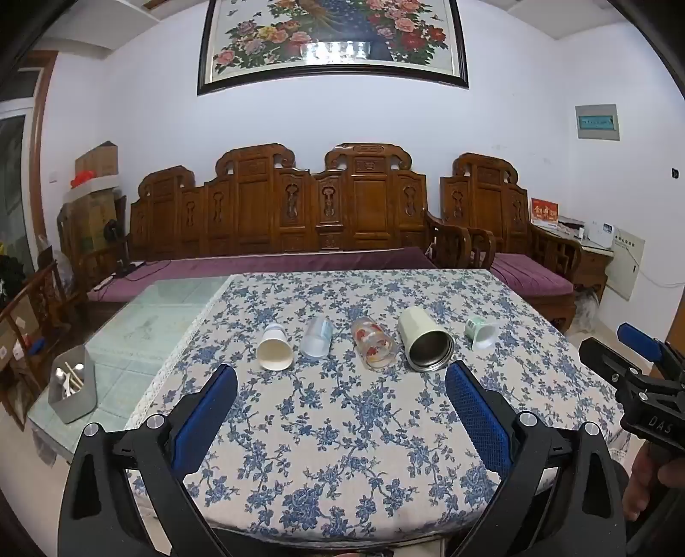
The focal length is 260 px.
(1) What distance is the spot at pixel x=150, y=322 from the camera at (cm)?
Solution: 62.3 cm, roughly.
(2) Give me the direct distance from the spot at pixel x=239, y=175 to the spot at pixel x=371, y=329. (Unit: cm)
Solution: approx 142.6 cm
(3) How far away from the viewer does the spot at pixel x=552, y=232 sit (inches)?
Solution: It's roughly 51.2 in from the lens.
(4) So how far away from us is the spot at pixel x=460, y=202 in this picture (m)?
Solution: 1.505 m or so.
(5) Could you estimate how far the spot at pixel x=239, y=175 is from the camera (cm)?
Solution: Roughly 145.2 cm.
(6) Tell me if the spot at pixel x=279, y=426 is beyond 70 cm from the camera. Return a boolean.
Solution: False
